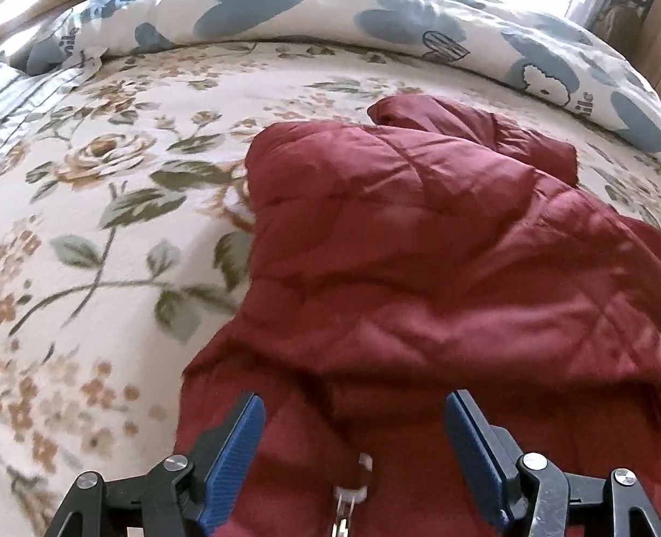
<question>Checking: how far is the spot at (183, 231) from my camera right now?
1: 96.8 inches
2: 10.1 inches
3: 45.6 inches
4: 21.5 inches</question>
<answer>2</answer>
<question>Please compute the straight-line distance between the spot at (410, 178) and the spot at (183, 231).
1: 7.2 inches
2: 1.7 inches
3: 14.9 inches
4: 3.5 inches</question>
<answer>1</answer>
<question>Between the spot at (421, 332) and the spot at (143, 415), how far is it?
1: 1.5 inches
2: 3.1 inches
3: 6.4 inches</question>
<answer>3</answer>
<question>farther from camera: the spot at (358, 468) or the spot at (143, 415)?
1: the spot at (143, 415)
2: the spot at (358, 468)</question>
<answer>1</answer>
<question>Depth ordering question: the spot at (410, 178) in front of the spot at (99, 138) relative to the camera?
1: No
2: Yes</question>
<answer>2</answer>
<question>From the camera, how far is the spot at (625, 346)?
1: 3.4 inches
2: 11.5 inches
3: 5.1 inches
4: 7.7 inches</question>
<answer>3</answer>
